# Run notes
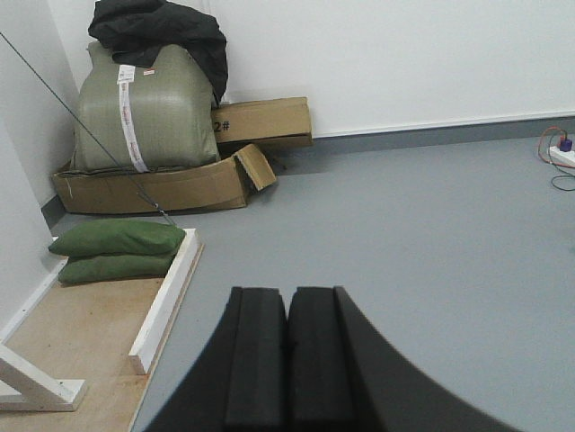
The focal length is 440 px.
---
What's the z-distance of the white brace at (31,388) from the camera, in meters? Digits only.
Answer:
1.15
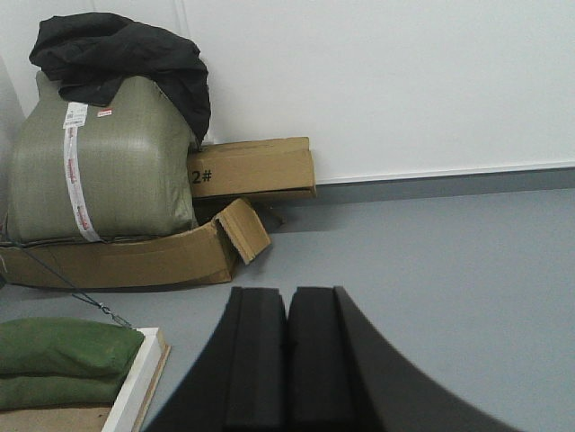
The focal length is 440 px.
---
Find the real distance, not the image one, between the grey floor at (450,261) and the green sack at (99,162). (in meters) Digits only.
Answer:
1.25
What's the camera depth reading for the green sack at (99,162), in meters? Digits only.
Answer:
1.45
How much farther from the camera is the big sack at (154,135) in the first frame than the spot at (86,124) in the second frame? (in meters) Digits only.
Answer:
0.38
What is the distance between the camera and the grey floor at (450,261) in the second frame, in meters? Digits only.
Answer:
1.60
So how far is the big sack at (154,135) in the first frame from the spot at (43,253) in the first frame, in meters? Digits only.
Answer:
0.62
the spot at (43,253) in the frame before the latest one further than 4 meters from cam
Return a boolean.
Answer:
False
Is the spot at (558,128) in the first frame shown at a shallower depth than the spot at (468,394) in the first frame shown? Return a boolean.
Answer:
False
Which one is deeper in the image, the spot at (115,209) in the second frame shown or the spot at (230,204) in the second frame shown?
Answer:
spot at (230,204) in the second frame shown
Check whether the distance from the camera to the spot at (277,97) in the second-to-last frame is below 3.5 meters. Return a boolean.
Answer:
True
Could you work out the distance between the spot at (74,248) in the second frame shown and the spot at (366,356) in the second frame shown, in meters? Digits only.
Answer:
1.65
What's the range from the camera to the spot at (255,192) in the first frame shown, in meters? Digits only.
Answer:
2.21
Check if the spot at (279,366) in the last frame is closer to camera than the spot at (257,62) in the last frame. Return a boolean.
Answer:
True
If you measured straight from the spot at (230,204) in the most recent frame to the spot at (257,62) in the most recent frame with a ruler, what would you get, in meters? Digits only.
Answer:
0.58
